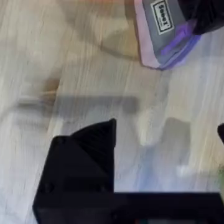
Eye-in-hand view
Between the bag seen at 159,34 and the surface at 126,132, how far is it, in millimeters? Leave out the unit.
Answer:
140
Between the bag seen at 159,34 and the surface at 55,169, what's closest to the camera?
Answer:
surface at 55,169
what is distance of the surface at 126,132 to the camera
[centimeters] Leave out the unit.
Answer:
32.8
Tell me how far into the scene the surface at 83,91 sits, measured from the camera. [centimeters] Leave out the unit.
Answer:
32.2
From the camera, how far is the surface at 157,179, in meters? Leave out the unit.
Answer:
0.332
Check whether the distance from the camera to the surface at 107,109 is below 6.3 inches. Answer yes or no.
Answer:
No.
